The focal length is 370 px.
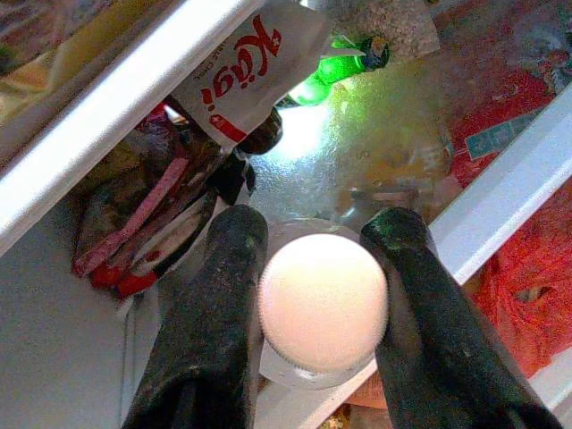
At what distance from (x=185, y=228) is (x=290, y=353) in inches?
10.94

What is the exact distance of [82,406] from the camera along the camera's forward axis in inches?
8.61

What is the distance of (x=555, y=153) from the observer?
0.549 feet

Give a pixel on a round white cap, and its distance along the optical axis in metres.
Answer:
(323, 299), 0.075 metres

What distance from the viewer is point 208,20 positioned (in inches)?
3.39

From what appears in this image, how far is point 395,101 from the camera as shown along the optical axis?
1.104 ft

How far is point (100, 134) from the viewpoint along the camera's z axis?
0.288ft

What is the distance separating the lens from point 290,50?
293 millimetres

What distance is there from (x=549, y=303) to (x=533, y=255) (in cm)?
3.6

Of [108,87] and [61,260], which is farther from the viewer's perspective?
[61,260]

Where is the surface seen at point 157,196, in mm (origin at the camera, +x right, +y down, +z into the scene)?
(-117, -16, 325)

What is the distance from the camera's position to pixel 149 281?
333 mm

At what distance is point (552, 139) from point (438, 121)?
0.143 m

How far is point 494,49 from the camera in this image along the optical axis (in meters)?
0.294

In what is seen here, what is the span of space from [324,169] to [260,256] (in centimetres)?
28.3

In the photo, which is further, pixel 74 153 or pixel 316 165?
pixel 316 165

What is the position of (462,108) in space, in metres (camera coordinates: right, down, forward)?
(0.143, -0.086, 0.296)

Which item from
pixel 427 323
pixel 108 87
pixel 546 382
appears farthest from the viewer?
pixel 546 382
